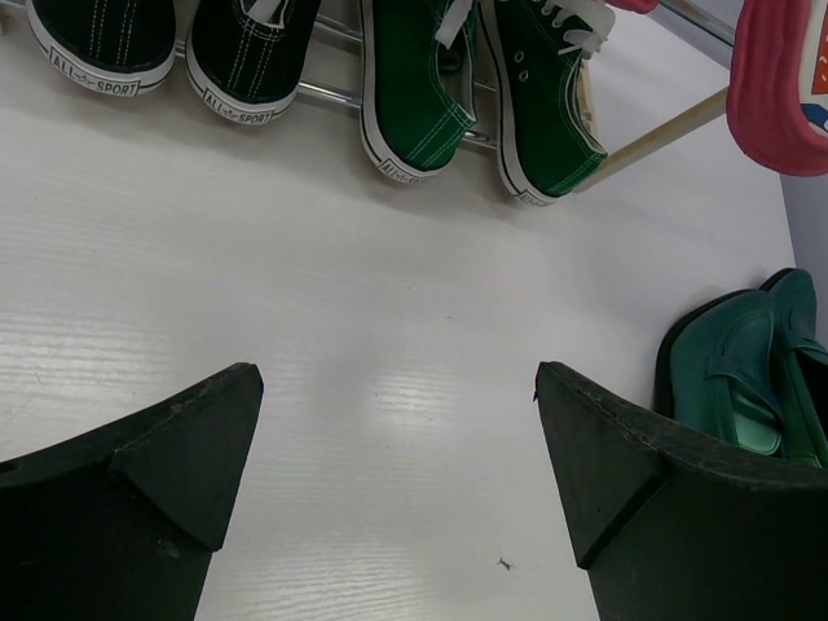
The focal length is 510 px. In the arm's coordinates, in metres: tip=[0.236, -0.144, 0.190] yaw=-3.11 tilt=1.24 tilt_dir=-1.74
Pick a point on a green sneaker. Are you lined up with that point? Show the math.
Green sneaker: at (418, 48)
Spot straight below the gripper: (254, 424)
Offset right in the image ≈ 0.059 m
Offset up in the image ≈ 0.229 m
Image right, in the arm's axes = (cos(yaw), sin(yaw)) = (cos(-3.11), sin(-3.11)) = (-1.000, -0.032)
Image up, in the arm's axes = (-sin(yaw), cos(yaw)) = (0.032, -1.000)
Move = offset right × image right + offset up × image up = 0.059 × (-1.000, -0.032) + 0.229 × (0.032, -1.000) = (-0.052, -0.231) m
Target = tip + move = (0.236, -0.144) + (-0.052, -0.231) = (0.184, -0.375) m
Length of the move = √((-0.052)² + (-0.231)²) = 0.237 m
Lined up (within 0.02 m)? 0.237 ≥ 0.02, so no
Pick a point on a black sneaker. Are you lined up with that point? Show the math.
Black sneaker: at (113, 45)
Spot straight below the gripper: (254, 424)
Offset right in the image ≈ -0.100 m
Offset up in the image ≈ 0.167 m
Image right, in the arm's axes = (cos(yaw), sin(yaw)) = (cos(-3.11), sin(-3.11)) = (-1.000, -0.032)
Image up, in the arm's axes = (-sin(yaw), cos(yaw)) = (0.032, -1.000)
Move = offset right × image right + offset up × image up = -0.100 × (-1.000, -0.032) + 0.167 × (0.032, -1.000) = (0.105, -0.164) m
Target = tip + move = (0.236, -0.144) + (0.105, -0.164) = (0.341, -0.308) m
Length of the move = √(0.105² + (-0.164)²) = 0.195 m
Lined up (within 0.02 m)? 0.195 ≥ 0.02, so no
